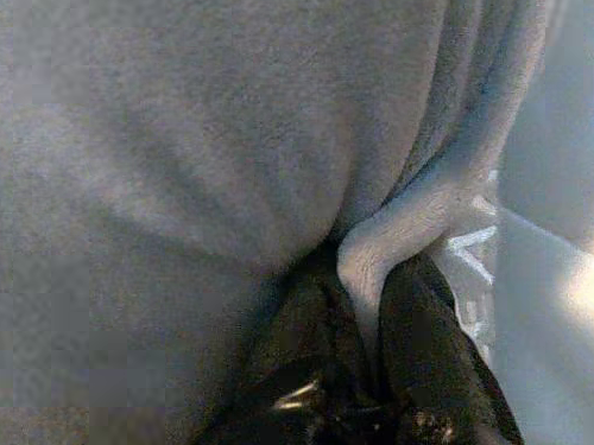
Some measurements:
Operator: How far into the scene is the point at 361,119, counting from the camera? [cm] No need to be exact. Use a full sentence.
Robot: From where the picture was taken, the point at 361,119 is about 7 cm away.
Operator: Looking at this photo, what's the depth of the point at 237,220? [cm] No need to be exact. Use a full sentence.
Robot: The point at 237,220 lies at roughly 7 cm from the camera.
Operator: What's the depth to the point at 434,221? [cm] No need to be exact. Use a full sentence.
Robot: Measured from the camera, the point at 434,221 is 8 cm away.
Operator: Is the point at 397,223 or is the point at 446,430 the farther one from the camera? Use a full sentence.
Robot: In terms of distance to the camera, between the point at 397,223 and the point at 446,430 the larger belongs to the point at 397,223.
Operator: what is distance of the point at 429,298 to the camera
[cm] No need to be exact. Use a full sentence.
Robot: The camera is separated from the point at 429,298 by 7 cm.
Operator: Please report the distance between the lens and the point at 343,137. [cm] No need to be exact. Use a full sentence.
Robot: The point at 343,137 has a depth from the camera of 7 cm.
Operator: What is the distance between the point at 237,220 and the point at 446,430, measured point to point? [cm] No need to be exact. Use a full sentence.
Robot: The direct distance between the point at 237,220 and the point at 446,430 works out to 4 cm.
